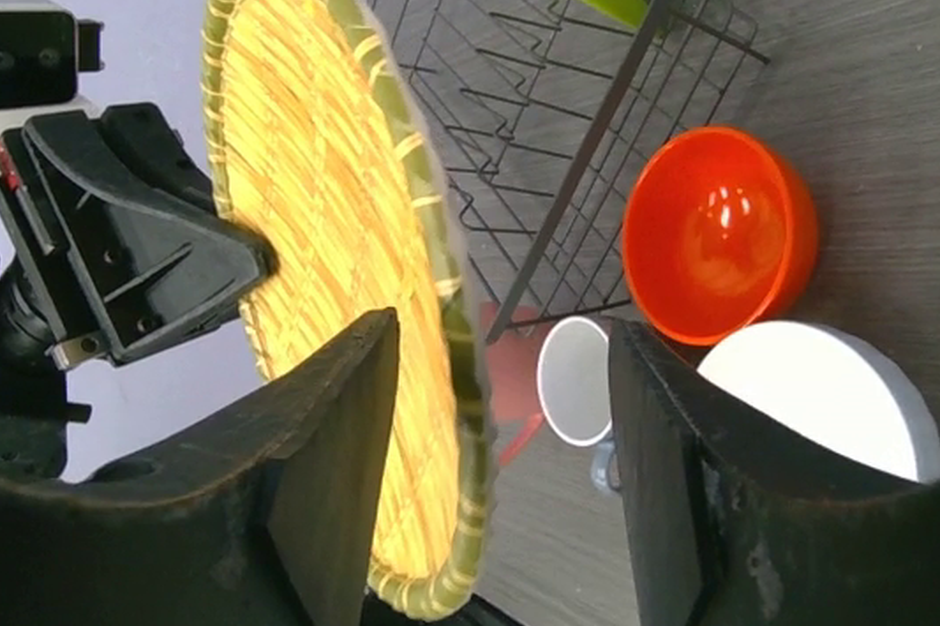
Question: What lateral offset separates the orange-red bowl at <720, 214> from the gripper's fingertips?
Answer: 0.115 metres right

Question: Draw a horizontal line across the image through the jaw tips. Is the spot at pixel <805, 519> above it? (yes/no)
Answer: no

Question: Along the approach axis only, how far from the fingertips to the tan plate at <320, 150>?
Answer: 0.069 metres

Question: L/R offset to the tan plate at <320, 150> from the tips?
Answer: 0.050 metres left

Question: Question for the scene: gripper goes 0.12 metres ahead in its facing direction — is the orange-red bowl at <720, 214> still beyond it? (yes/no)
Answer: yes

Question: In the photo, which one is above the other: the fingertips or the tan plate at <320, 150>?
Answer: the tan plate at <320, 150>

